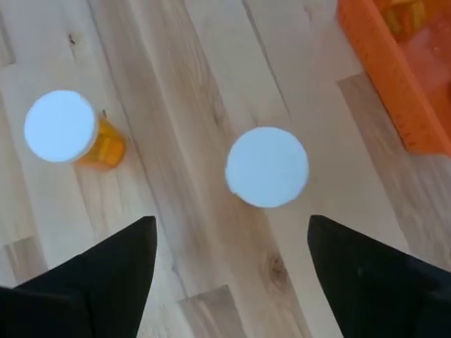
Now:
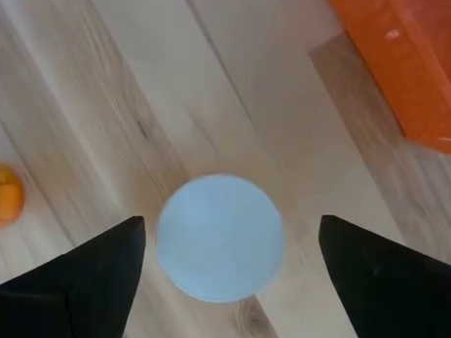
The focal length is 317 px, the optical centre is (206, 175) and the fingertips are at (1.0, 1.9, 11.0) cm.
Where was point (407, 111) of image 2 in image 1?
[404, 126]
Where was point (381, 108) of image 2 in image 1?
[388, 127]
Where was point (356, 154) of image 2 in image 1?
[367, 157]
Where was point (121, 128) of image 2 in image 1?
[201, 117]
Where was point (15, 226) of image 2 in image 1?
[114, 171]
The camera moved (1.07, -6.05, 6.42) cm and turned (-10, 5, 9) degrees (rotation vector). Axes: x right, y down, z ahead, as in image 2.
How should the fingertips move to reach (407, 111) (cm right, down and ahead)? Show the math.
In image 1: (404, 126)
Lens distortion: small
Without the rotation = (404, 126) rotated by (10, -5, -9) degrees = (362, 42)
Shift in y = 42 - 111 = -69 px
Pixels from centre = 42 - 175 = -133 px
Depth = (focal length * move down - pixels from centre * move ahead) / shift = (317 * (-6.05) - (-133) * 6.42) / (-69) = (-1917.85 - (-853.86)) / (-69) = -1063.99 / (-69) = 15.4 cm
Right of the camera = (x - centre x) * depth / focal length = (407 - 206) * 15.4 / 317 = 9.8 cm
Down from the camera = (y - centre y) * depth / focal length = (111 - 175) * 15.4 / 317 = -3.1 cm
Offset = (right, down, depth) - fingertips = (9.8, -3.1, 15.4) - (1.0, 1.9, 11.0) = (8.8, -5.0, 4.4) cm
If I closed now, would that point be between the fingertips? no
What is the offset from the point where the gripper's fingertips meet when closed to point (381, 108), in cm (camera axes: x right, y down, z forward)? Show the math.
In image 1: (388, 127)
Lens distortion: small
Without the rotation = (388, 127) rotated by (10, -5, -9) degrees = (347, 45)
Shift in y = 45 - 108 = -63 px
Pixels from centre = 45 - 175 = -130 px
Depth = (focal length * move down - pixels from centre * move ahead) / shift = (317 * (-6.05) - (-130) * 6.42) / (-63) = (-1917.85 - (-834.6)) / (-63) = -1083.25 / (-63) = 17.2 cm
Right of the camera = (x - centre x) * depth / focal length = (381 - 206) * 17.2 / 317 = 9.5 cm
Down from the camera = (y - centre y) * depth / focal length = (108 - 175) * 17.2 / 317 = -3.6 cm
Offset = (right, down, depth) - fingertips = (9.5, -3.6, 17.2) - (1.0, 1.9, 11.0) = (8.5, -5.5, 6.2) cm
If I closed now, would that point be between the fingertips? no
